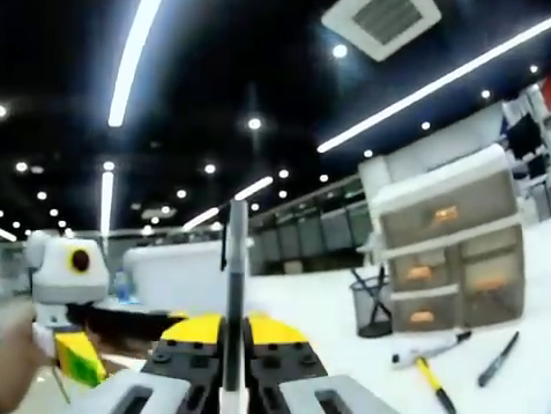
**Question:** How far away does the upright dark pen @ 237,297 sit from the point where this was shot?
**Answer:** approximately 0.11 m

**Question:** Of pixel 164,103 and pixel 232,128, which is a longer way from the camera?
**Answer:** pixel 232,128

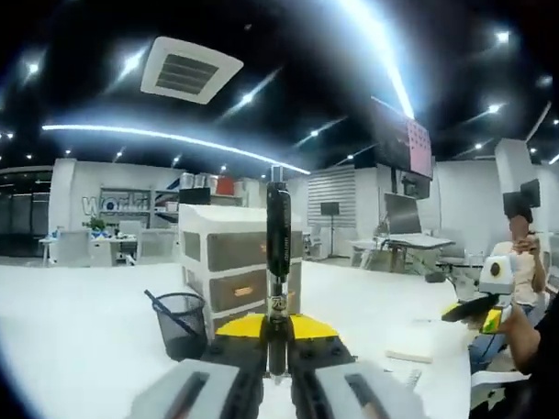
**Question:** How far away does the three-drawer organiser @ 229,270 sit from the point where this was shot?
**Answer:** approximately 0.29 m

**Question:** Of pixel 375,188 and pixel 195,170, which is a longer way from the camera?
**Answer:** pixel 195,170

